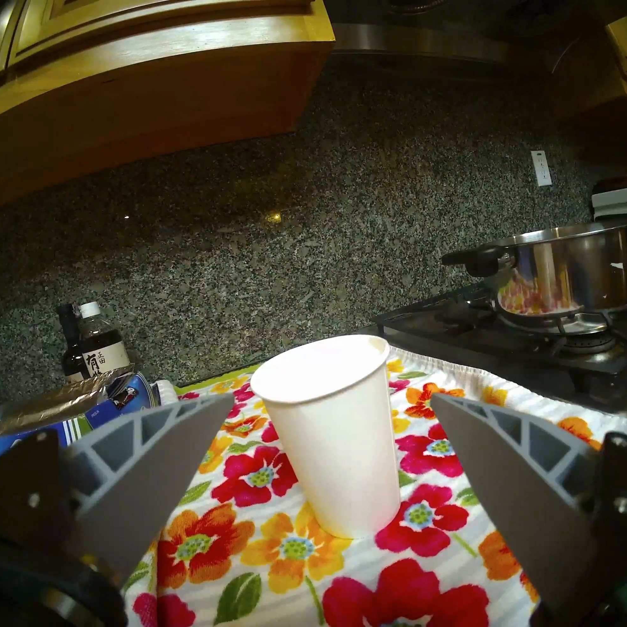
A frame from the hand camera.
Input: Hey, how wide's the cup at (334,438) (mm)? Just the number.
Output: 64
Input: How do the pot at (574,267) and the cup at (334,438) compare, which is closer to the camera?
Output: cup
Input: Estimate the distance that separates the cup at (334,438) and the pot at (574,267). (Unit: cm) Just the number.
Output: 28.7
